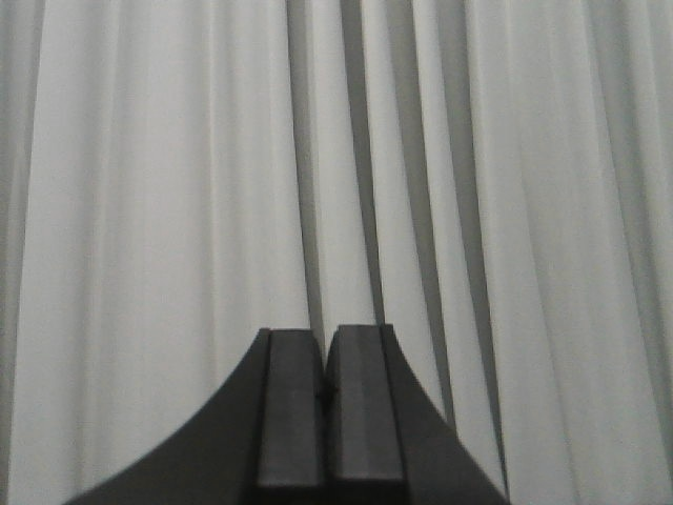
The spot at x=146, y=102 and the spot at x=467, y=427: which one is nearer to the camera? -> When the spot at x=146, y=102 and the spot at x=467, y=427 are compared by distance to the camera, the closer is the spot at x=467, y=427.
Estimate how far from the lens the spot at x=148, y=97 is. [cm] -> The z-distance from the camera to the spot at x=148, y=97 is 86.6 cm.
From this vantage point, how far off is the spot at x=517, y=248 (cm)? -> The spot at x=517, y=248 lies at roughly 77.5 cm from the camera.
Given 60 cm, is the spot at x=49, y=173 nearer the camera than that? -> nope
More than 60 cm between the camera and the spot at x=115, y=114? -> yep
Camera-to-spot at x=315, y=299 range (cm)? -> The distance from the camera to the spot at x=315, y=299 comes out to 81.3 cm.
